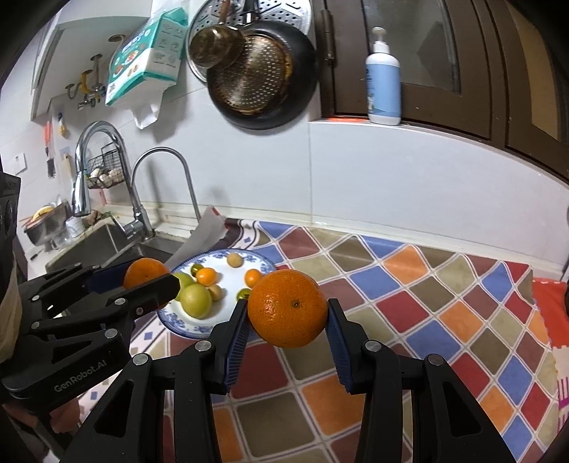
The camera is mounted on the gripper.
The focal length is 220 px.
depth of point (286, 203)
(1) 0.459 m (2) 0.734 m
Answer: 1
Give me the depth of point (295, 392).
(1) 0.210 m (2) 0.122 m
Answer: 1
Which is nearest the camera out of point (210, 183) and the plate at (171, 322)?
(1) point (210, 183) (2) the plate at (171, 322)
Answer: 2
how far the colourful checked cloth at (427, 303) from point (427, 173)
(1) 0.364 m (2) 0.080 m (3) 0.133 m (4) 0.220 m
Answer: 4
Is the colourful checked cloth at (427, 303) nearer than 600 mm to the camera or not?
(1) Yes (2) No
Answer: 1
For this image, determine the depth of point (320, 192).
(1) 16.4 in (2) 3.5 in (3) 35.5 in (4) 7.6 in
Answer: 1
